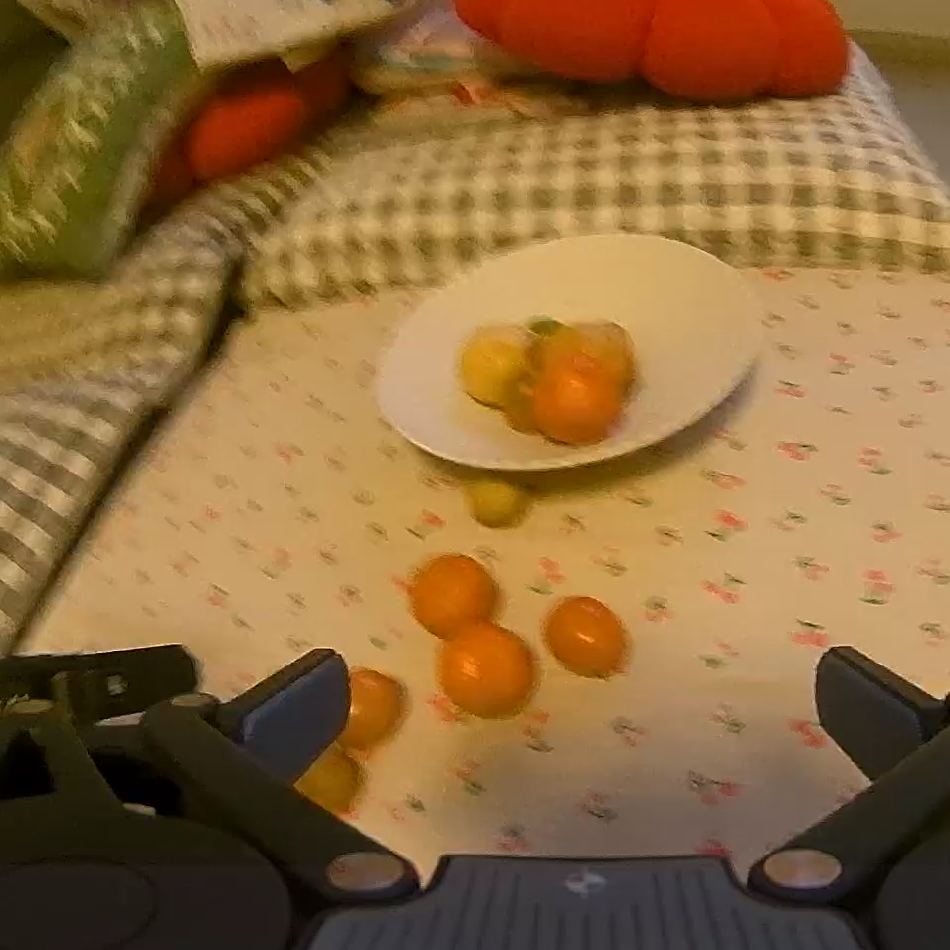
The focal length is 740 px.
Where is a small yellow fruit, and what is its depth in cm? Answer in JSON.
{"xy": [496, 504], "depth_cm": 35.9}
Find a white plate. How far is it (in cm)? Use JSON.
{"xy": [689, 311], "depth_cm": 42.0}
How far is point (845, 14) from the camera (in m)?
1.889
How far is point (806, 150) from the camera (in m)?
0.483
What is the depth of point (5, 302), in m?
0.611
